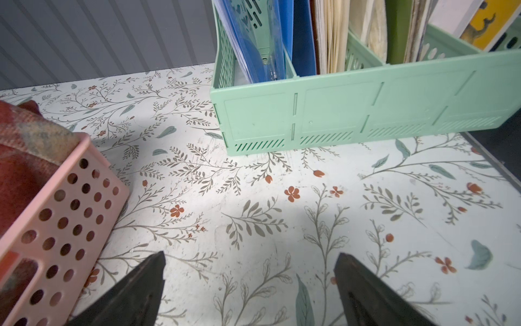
the pink basket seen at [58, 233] side relative to gripper (left/right): left
fingers to the pink basket forward along the approach axis: 40 millimeters
